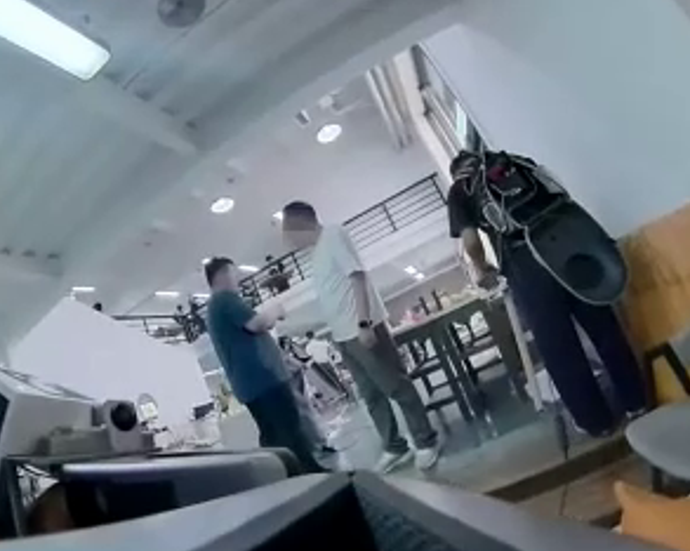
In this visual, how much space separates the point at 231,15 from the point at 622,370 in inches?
103.76

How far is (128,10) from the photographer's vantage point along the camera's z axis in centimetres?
136.2

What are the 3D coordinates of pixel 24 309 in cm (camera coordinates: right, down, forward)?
(-325.9, 30.7, 288.8)

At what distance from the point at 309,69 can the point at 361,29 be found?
42.4 cm

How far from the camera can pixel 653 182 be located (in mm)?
1069

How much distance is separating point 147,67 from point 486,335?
288.2cm

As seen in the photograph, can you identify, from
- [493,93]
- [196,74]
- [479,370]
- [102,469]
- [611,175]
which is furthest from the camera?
[479,370]

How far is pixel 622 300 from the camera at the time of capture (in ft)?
5.024

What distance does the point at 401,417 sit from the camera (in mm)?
2078

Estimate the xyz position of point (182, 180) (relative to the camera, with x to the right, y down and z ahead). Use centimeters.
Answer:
(-117.2, -69.7, 240.7)

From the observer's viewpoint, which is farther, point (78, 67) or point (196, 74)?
point (196, 74)

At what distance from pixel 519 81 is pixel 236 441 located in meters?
3.591

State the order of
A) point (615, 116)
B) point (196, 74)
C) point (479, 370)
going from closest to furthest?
1. point (615, 116)
2. point (196, 74)
3. point (479, 370)

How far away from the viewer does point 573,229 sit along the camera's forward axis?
131.5 cm

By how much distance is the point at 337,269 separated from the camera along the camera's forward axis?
2.029 m

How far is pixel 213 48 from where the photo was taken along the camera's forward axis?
1832mm

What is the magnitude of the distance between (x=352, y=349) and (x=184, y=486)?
6.472 ft

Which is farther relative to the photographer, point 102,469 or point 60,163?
point 60,163

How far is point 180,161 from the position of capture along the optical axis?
2.376 meters

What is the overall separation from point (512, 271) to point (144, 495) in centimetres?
159.4

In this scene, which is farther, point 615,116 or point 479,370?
point 479,370

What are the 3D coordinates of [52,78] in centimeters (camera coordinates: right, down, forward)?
(-152.2, -104.5, 142.6)

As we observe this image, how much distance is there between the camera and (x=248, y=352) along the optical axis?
225.1cm
